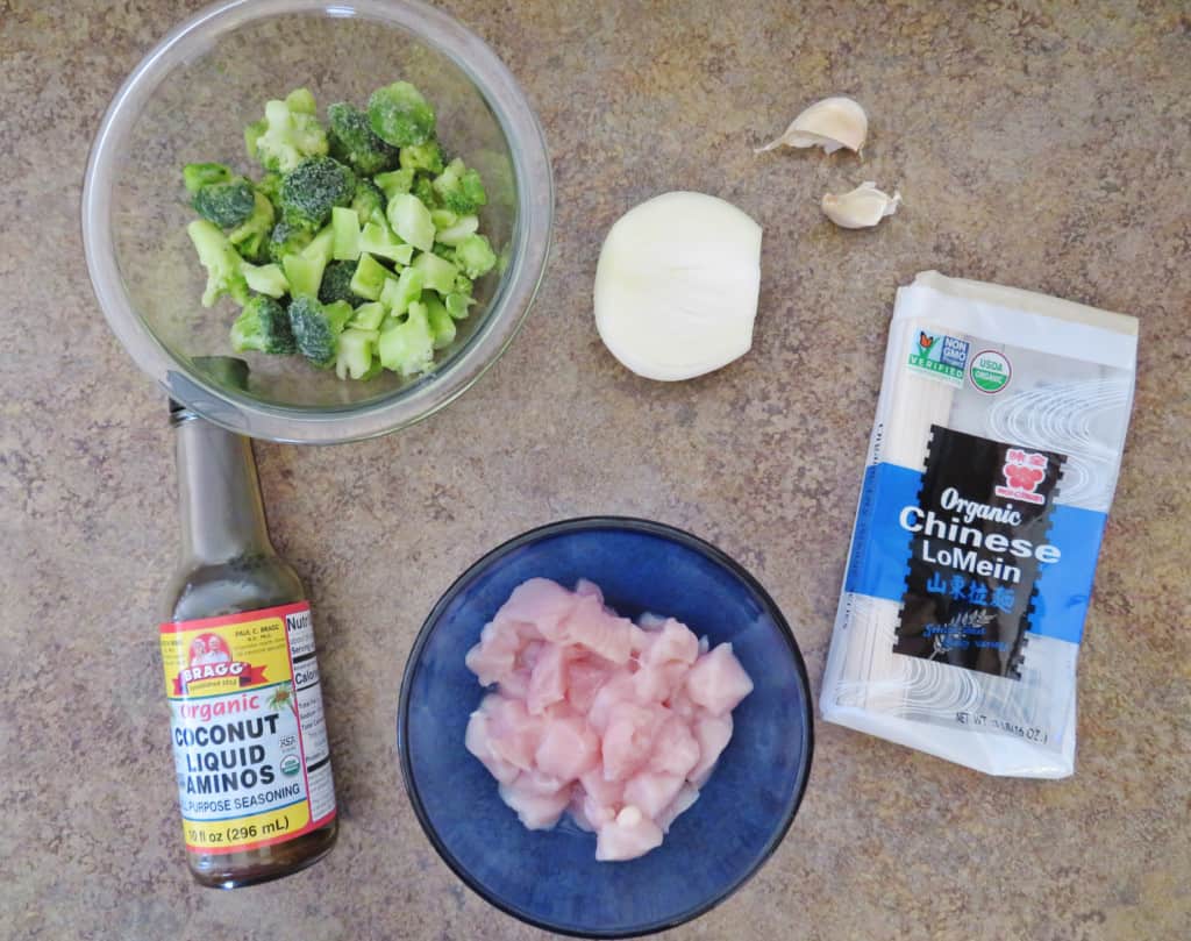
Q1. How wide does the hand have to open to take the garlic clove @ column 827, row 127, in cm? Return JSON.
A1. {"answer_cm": 2.0}

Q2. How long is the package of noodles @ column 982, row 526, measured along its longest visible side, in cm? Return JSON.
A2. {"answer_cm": 18.0}

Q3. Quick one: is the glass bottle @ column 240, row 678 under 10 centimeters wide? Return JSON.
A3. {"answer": true}

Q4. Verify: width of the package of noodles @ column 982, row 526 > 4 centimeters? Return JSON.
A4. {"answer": true}

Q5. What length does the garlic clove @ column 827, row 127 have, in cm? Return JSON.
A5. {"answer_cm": 4.4}

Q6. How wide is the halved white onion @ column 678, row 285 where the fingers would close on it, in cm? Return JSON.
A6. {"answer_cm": 6.0}

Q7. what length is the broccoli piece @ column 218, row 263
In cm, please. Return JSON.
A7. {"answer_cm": 3.2}

